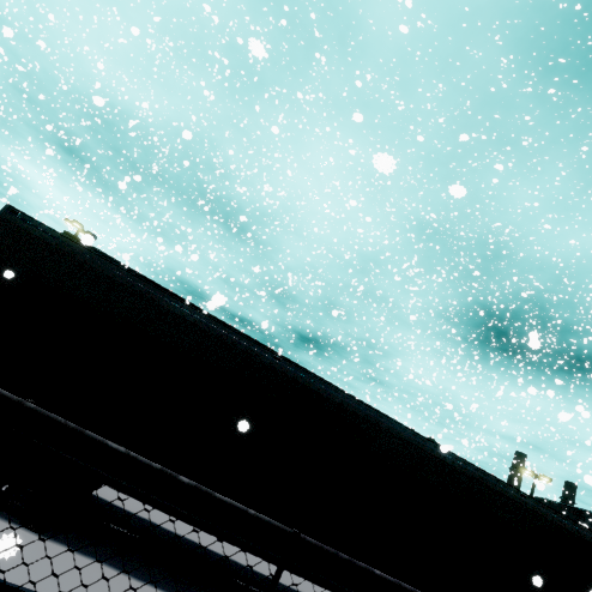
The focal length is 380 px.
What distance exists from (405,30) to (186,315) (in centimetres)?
518

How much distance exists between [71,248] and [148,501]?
4089 mm

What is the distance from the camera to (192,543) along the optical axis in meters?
7.88

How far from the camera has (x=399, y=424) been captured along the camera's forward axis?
6965 millimetres

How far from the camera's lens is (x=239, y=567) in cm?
783

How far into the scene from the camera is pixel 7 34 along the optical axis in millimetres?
7765

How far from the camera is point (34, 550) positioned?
193 inches

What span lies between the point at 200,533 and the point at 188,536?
0.66 m

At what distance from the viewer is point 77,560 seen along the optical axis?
16.9 feet

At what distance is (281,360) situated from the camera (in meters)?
6.76

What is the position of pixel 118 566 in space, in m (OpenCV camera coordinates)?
(-2.49, 3.83, 5.51)

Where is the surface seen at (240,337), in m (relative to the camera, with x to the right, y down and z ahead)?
(-0.94, 0.74, 6.71)

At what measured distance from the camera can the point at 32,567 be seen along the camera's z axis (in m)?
4.54

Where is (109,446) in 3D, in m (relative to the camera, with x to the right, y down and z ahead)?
(-0.97, 0.79, 2.05)

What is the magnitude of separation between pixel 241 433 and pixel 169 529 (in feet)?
11.9

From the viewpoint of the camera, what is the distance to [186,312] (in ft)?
21.5
